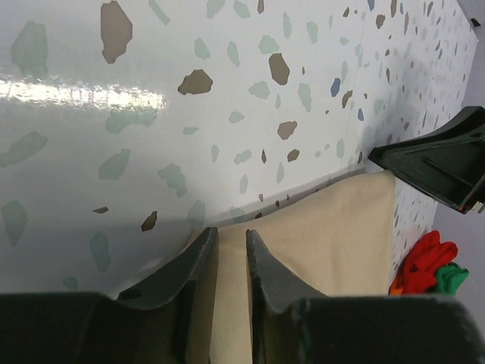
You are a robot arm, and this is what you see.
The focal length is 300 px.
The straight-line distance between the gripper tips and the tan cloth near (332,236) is 0.114 m.
